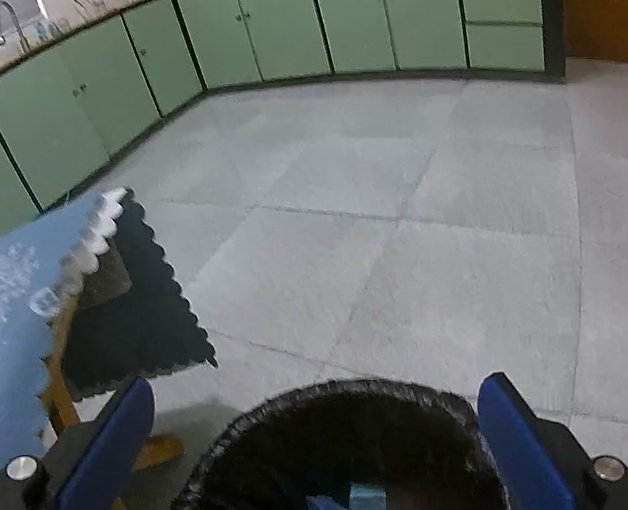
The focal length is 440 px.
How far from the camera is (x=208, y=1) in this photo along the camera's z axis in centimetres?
216.3

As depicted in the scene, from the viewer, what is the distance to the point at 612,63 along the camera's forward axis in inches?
70.00

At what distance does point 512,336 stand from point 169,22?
2490 mm

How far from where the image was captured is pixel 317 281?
1.044 meters

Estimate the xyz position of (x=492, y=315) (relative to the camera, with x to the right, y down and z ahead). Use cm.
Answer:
(36.4, 12.3, 83.1)

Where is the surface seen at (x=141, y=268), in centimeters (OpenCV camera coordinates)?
(-26.1, 2.0, 62.3)

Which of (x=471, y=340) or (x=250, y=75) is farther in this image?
(x=250, y=75)

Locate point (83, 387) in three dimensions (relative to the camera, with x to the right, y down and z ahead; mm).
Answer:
(-461, 263, 754)

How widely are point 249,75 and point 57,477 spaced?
2613 millimetres

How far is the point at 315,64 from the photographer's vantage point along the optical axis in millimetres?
2188

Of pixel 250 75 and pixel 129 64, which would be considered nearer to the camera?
pixel 129 64

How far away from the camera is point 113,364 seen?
2.385 feet

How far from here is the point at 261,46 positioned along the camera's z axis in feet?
7.344

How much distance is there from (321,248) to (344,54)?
4.556 feet

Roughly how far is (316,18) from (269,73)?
473 mm

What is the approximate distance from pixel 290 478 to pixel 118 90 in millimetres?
2192

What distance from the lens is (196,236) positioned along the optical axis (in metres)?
1.346

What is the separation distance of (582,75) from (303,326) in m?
1.847

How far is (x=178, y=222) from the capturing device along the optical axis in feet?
4.736

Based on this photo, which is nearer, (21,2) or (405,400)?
(405,400)

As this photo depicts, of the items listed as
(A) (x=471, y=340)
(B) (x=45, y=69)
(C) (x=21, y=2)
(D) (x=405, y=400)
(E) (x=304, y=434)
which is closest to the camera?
(D) (x=405, y=400)

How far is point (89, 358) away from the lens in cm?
70.9

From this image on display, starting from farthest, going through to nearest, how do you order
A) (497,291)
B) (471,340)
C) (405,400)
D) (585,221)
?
(585,221) > (497,291) > (471,340) > (405,400)
